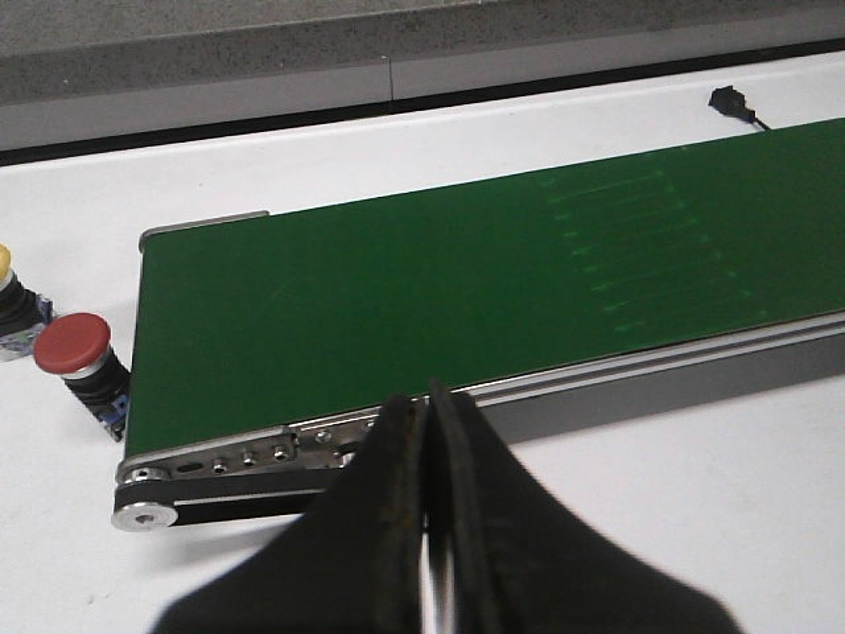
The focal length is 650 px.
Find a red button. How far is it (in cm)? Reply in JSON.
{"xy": [74, 340], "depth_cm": 34.3}
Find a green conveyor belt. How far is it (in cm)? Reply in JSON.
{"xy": [288, 317], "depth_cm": 35.5}
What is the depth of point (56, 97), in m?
0.521
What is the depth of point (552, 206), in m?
0.403
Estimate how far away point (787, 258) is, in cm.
36.8
